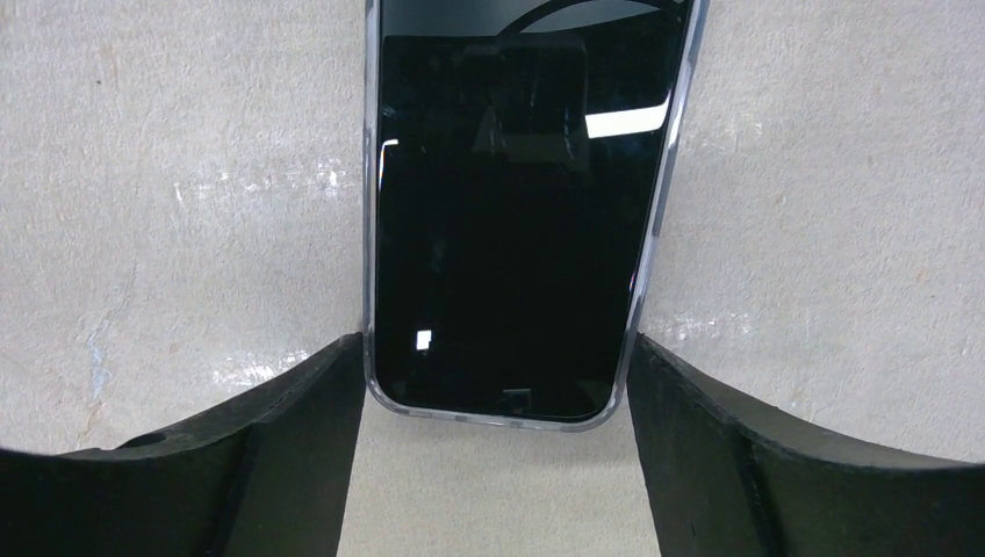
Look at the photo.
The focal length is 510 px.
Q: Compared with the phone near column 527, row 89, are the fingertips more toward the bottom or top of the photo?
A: Bottom.
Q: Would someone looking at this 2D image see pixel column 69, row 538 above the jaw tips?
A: No.
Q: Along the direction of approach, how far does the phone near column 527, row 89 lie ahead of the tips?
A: Approximately 1.3 in.
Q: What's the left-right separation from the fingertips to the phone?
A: 0.3 in right.
